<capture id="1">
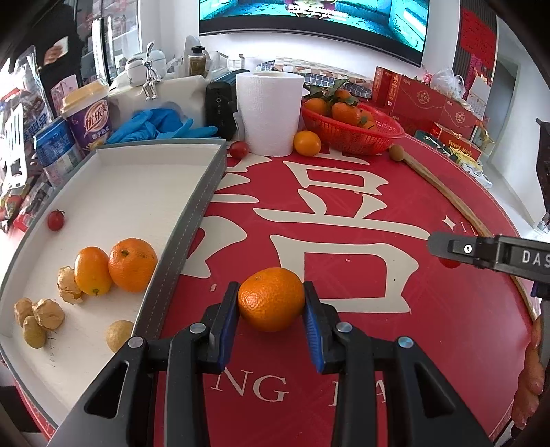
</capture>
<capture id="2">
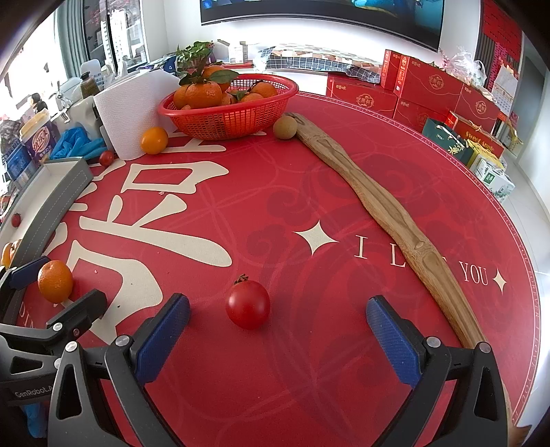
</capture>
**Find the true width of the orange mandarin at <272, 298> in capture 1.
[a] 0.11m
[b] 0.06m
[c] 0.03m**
c

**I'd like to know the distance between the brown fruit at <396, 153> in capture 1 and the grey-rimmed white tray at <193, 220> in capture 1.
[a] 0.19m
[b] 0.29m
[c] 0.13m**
b

